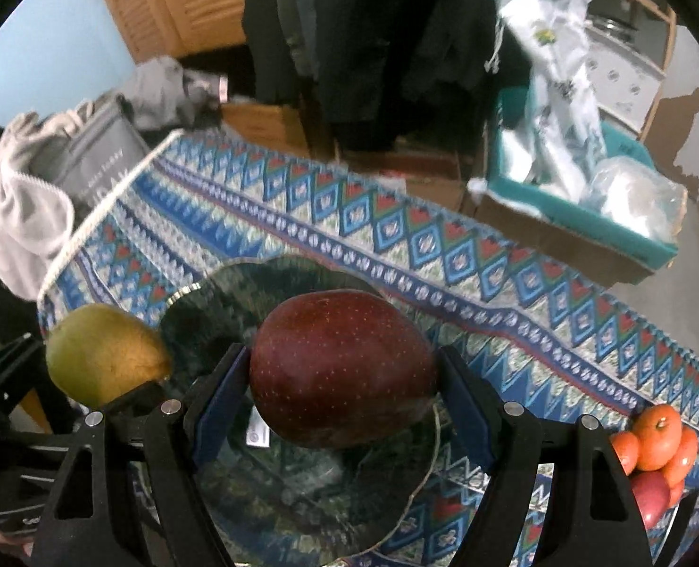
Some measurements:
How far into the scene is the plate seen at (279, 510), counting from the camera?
about 17.5 centimeters

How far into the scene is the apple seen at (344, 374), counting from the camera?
about 8.6 centimeters

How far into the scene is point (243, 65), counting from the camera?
about 67.0 centimeters

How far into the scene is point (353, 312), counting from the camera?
about 9.8 centimeters

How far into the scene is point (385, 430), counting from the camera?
about 9.8 centimeters

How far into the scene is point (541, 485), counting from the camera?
about 15.2 centimeters

